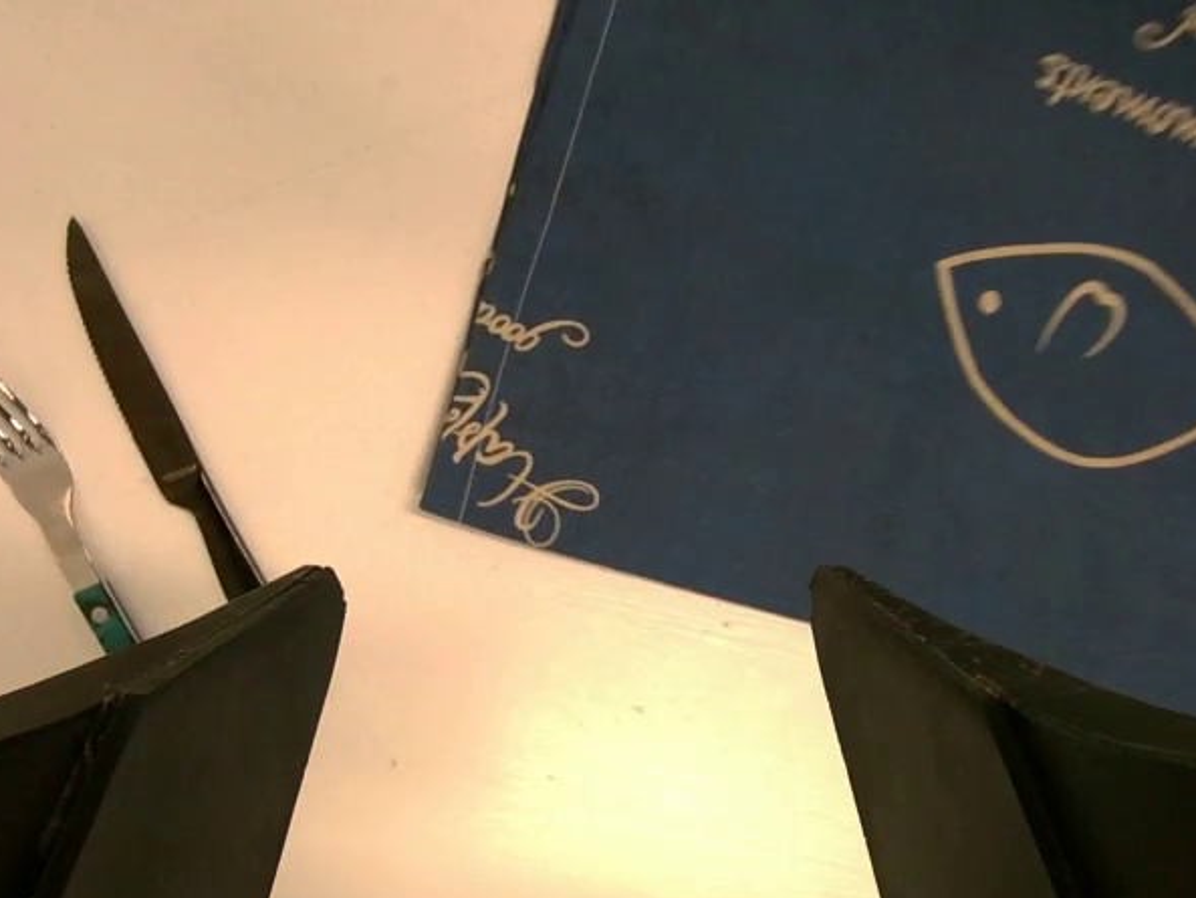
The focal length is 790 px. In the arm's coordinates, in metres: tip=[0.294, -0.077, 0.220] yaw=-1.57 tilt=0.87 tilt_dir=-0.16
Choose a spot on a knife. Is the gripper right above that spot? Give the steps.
Knife: pixel (144, 402)
Going straight down, the gripper lands at: (511, 518)
Offset right in the picture ≈ -0.149 m
Offset up in the picture ≈ 0.051 m
Picture right, in the arm's axes = (cos(yaw), sin(yaw)) = (cos(-1.57), sin(-1.57)) = (0.001, -1.000)
Picture up, in the arm's axes = (-sin(yaw), cos(yaw)) = (1.000, 0.001)
Move = offset right * picture right + offset up * picture up = -0.149 * (0.001, -1.000) + 0.051 * (1.000, 0.001) = (0.051, 0.149) m
Target = tip + move = (0.294, -0.077) + (0.051, 0.149) = (0.345, 0.072) m
Length of the move = sqrt(0.051^2 + 0.149^2) = 0.157 m
Lined up (within 0.02 m)? 0.157 >= 0.02, so no
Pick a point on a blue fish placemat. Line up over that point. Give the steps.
Blue fish placemat: pixel (866, 283)
Going straight down, the gripper lands at: (511, 518)
Offset right in the picture ≈ 0.165 m
Offset up in the picture ≈ 0.106 m
Picture right, in the arm's axes = (cos(yaw), sin(yaw)) = (cos(-1.57), sin(-1.57)) = (0.001, -1.000)
Picture up, in the arm's axes = (-sin(yaw), cos(yaw)) = (1.000, 0.001)
Move = offset right * picture right + offset up * picture up = 0.165 * (0.001, -1.000) + 0.106 * (1.000, 0.001) = (0.106, -0.165) m
Target = tip + move = (0.294, -0.077) + (0.106, -0.165) = (0.400, -0.242) m
Length of the move = sqrt(0.106^2 + (-0.165)^2) = 0.196 m
Already lined up (within 0.02 m)? 0.196 >= 0.02, so no
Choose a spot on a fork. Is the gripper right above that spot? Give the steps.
Fork: pixel (27, 459)
Going straight down, the gripper lands at: (511, 518)
Offset right in the picture ≈ -0.195 m
Offset up in the picture ≈ 0.028 m
Picture right, in the arm's axes = (cos(yaw), sin(yaw)) = (cos(-1.57), sin(-1.57)) = (0.001, -1.000)
Picture up, in the arm's axes = (-sin(yaw), cos(yaw)) = (1.000, 0.001)
Move = offset right * picture right + offset up * picture up = -0.195 * (0.001, -1.000) + 0.028 * (1.000, 0.001) = (0.028, 0.195) m
Target = tip + move = (0.294, -0.077) + (0.028, 0.195) = (0.322, 0.118) m
Length of the move = sqrt(0.028^2 + 0.195^2) = 0.197 m
Lined up (within 0.02 m)? 0.197 >= 0.02, so no
